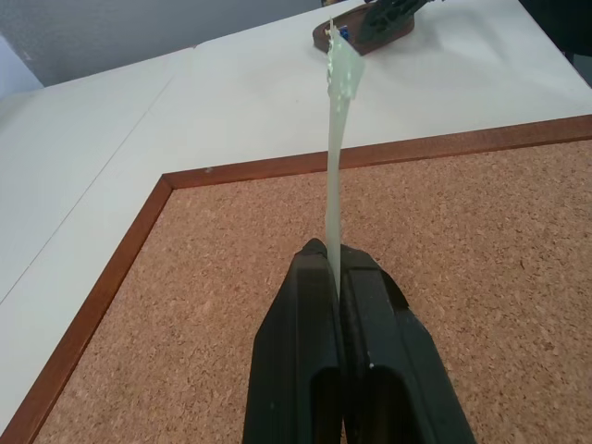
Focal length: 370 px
From the lens, the surface at 465,229 is about 164 mm away.
The surface at 391,207 is more remote from the camera than the surface at 585,370 by 72 mm.
The surface at 356,255 sits 82 mm from the camera.
Measured in 3D, the distance from the surface at 568,208 to the surface at 585,370 is 72 mm.
